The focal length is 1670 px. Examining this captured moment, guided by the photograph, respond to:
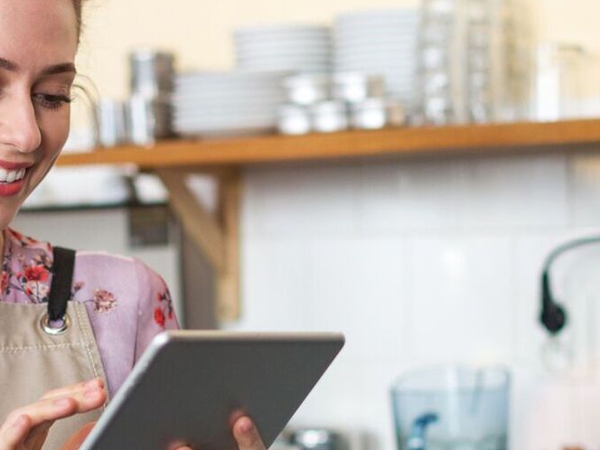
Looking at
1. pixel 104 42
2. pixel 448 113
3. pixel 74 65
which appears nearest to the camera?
pixel 74 65

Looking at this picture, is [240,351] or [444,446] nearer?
[240,351]

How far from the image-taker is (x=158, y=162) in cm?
234

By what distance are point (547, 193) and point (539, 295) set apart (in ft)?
0.46

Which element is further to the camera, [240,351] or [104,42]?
[104,42]

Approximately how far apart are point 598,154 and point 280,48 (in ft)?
1.50

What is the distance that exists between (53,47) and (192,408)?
0.38 metres

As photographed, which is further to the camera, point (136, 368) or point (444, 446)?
point (444, 446)

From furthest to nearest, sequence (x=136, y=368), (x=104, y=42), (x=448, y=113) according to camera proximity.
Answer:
1. (x=104, y=42)
2. (x=448, y=113)
3. (x=136, y=368)

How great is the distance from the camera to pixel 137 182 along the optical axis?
8.59 feet

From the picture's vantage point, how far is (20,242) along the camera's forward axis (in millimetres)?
1535

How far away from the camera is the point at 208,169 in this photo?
2.49 meters

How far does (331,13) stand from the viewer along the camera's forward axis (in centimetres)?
245

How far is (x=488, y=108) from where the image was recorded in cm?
222

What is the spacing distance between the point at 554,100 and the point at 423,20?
0.20 m

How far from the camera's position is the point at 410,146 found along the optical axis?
215 cm

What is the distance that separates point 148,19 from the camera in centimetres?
260

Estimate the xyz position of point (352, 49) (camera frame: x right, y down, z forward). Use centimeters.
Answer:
(7, -24, 231)

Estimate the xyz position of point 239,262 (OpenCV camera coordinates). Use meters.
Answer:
(-0.09, 0.06, 2.55)

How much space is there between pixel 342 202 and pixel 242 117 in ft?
0.87

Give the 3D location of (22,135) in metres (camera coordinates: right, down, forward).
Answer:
(-0.22, -0.07, 1.32)

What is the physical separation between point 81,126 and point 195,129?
439 millimetres

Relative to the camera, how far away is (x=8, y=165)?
134cm
